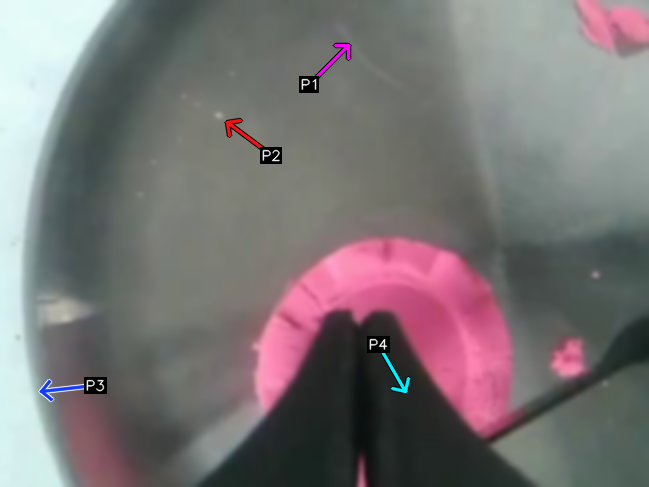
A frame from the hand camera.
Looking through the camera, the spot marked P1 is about 20.4 centimetres away.
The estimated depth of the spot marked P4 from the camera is 8.9 centimetres.
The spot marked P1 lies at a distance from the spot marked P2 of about 4.5 centimetres.
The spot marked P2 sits 19.8 centimetres from the camera.
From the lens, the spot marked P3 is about 18.3 centimetres away.
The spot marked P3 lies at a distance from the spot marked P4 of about 12.8 centimetres.
